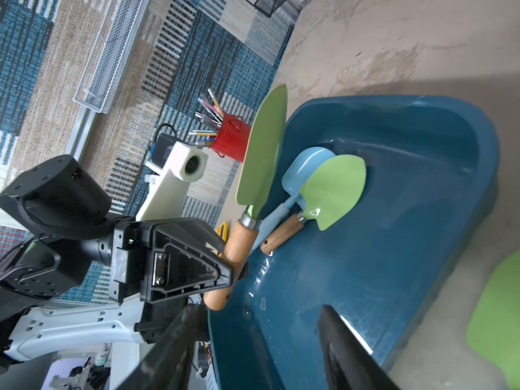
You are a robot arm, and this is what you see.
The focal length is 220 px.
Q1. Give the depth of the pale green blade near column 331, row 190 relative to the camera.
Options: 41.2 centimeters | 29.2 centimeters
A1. 29.2 centimeters

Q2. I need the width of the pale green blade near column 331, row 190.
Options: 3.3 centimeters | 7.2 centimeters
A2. 7.2 centimeters

